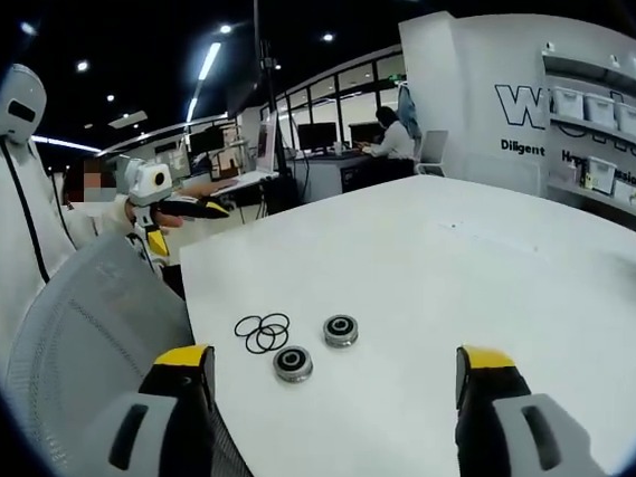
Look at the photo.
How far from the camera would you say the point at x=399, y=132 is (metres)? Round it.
2.05 metres
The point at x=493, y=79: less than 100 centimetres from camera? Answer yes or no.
no
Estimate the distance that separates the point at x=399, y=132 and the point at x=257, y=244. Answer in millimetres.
2052 millimetres
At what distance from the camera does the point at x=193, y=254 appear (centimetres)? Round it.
56 centimetres
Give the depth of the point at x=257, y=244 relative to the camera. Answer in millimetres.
568 millimetres
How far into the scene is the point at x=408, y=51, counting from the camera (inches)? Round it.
77 inches
